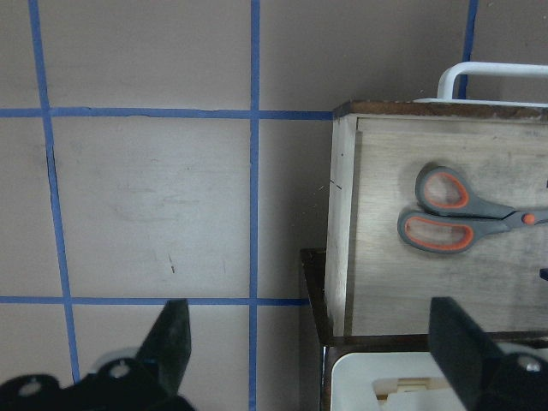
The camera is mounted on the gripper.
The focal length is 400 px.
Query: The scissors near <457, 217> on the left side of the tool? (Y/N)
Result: N.
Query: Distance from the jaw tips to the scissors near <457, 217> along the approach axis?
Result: 0.212 meters.
